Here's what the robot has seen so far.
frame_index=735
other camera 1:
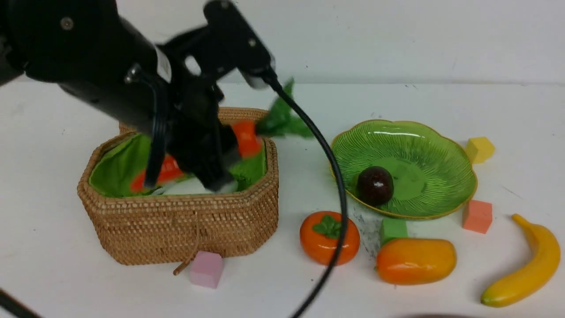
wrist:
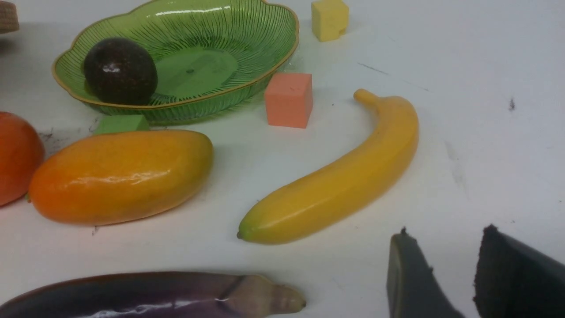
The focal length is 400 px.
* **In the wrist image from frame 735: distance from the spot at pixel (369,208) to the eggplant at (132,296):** 16.1 cm
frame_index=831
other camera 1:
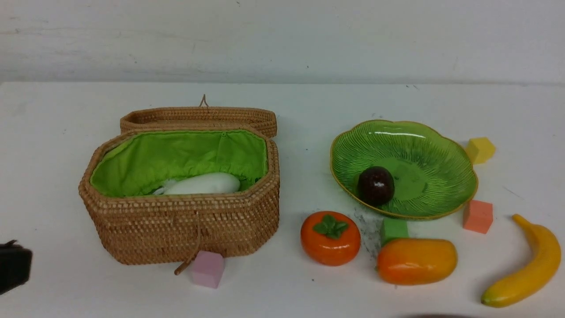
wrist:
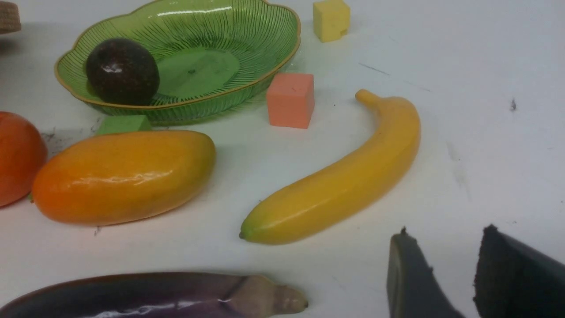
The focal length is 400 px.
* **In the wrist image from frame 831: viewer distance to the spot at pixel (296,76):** 35.4 cm
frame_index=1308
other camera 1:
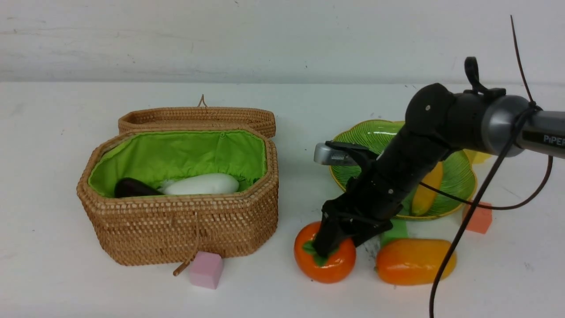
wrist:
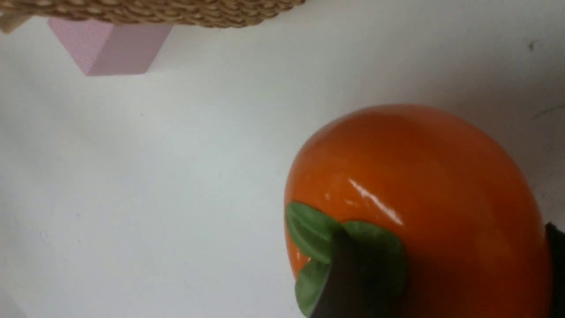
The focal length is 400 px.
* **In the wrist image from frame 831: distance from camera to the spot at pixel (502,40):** 44.5 cm
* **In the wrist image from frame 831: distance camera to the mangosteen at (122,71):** 35.6 cm
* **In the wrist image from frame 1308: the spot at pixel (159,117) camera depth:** 21.9 cm
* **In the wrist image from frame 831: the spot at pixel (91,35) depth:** 42.9 cm
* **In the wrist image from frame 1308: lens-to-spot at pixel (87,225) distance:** 27.2 cm
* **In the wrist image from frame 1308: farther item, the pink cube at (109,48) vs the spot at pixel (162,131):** The spot at pixel (162,131)
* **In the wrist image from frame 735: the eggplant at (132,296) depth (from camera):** 20.9 cm
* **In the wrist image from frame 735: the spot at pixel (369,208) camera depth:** 28.2 cm
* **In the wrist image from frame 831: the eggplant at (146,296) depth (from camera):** 21.0 cm
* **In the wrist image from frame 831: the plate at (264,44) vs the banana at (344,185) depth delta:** 19.2 cm
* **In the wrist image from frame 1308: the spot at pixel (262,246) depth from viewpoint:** 20.3 cm
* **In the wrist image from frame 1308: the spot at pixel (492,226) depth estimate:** 8.3 cm
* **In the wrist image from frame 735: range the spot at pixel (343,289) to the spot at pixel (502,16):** 41.7 cm
